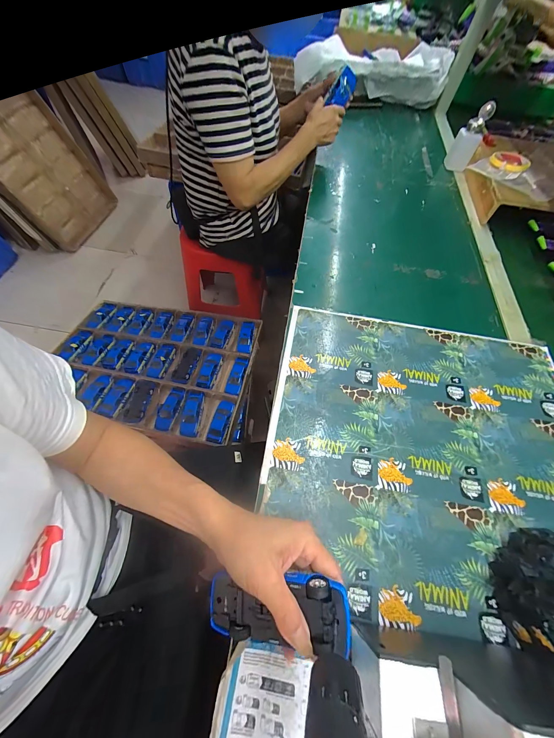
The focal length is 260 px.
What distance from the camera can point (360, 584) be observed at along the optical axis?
294mm

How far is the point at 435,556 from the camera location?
0.310 metres

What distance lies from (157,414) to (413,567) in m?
0.694

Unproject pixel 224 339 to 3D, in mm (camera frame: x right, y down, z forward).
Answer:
(-183, -102, 910)

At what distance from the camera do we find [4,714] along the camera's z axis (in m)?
0.289

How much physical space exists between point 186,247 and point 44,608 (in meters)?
0.997

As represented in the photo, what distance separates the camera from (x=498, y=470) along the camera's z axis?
0.358 m

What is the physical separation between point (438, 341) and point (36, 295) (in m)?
2.082

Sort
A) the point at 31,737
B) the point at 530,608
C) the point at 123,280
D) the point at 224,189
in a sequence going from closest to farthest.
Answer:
1. the point at 530,608
2. the point at 31,737
3. the point at 224,189
4. the point at 123,280

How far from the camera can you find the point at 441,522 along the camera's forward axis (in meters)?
0.327

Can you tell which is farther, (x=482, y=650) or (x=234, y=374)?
(x=234, y=374)

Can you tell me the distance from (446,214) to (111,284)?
169.0cm

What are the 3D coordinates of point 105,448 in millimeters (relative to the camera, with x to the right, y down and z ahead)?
(-224, 105, 342)

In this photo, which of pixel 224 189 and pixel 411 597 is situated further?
pixel 224 189

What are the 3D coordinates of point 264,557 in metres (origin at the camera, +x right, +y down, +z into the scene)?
(-0.011, 0.166, 0.229)

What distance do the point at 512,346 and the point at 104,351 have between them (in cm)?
109.3

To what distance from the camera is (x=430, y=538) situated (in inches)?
12.53

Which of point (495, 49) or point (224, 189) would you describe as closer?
point (224, 189)

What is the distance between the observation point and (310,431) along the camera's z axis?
37.6cm

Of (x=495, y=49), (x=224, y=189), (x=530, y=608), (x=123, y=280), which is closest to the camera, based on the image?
(x=530, y=608)

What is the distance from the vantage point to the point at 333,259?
54.3 centimetres

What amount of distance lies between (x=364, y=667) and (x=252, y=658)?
10.9cm

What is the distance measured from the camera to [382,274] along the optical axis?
546mm
